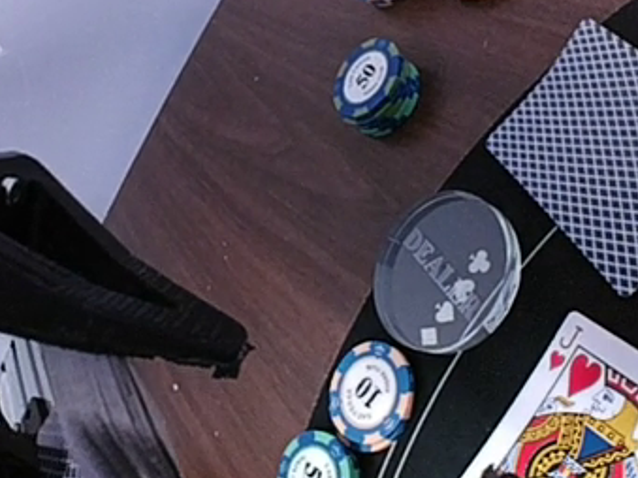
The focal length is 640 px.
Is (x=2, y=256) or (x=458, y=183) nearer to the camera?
(x=2, y=256)

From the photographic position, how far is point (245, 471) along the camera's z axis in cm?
28.7

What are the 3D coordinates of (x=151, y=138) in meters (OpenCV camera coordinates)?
(-0.128, -0.076, 0.471)

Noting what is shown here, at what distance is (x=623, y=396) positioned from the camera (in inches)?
6.78

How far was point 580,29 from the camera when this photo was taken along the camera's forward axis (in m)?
0.21

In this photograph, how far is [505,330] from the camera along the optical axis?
21.2cm

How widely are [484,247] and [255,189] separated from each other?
0.532 ft

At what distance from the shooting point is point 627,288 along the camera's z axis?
7.11 inches

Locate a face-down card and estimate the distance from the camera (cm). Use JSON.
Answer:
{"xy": [620, 155], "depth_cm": 19.5}

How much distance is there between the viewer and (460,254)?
0.741ft

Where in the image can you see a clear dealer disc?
[446, 270]

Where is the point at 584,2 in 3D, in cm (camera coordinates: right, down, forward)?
(10.5, -9.0, 22.3)

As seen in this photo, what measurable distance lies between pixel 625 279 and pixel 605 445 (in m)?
0.05

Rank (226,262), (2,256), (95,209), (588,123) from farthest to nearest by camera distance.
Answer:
(95,209)
(226,262)
(588,123)
(2,256)

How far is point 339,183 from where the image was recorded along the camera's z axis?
29.9cm

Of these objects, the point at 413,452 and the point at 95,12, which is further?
the point at 95,12

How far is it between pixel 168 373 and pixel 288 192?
128 millimetres

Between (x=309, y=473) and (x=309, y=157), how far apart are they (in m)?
0.16

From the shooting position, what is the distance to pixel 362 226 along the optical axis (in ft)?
0.92
